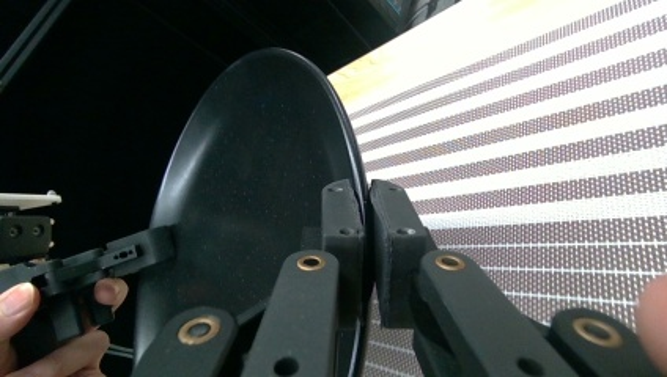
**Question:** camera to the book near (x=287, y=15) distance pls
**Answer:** This image doesn't seem to have a book in it.

**Question:** What is the depth value of the mat near (x=535, y=142)?
**Answer:** 200 mm

